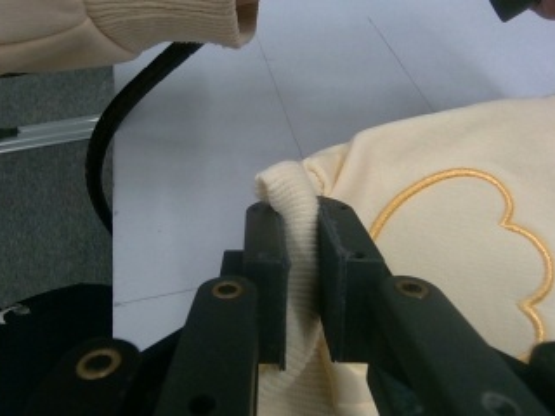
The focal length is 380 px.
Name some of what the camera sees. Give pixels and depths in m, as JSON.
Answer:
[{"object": "ribbed cuff", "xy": [288, 196], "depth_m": 0.106}]

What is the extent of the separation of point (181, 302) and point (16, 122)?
122.0 centimetres

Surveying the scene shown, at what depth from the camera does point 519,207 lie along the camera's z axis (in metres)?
0.196

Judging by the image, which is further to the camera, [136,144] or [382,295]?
[136,144]

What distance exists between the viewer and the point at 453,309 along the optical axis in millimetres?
67

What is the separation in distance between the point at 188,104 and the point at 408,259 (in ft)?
0.523

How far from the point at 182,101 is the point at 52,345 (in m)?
0.176

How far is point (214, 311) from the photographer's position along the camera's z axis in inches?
2.58

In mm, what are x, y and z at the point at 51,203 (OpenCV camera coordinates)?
(-591, -11, 950)

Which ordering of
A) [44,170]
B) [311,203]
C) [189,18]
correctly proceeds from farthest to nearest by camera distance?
[44,170] → [189,18] → [311,203]

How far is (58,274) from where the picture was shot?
2.812 feet

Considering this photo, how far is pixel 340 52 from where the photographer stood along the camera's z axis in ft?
0.893

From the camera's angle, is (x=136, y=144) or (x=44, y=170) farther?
(x=44, y=170)

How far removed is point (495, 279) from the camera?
179mm

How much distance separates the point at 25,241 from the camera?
35.14 inches

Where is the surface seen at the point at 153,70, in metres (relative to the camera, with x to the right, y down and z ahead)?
(-0.069, -0.076, 0.205)

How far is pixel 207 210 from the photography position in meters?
0.196

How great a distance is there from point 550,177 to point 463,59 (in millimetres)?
113
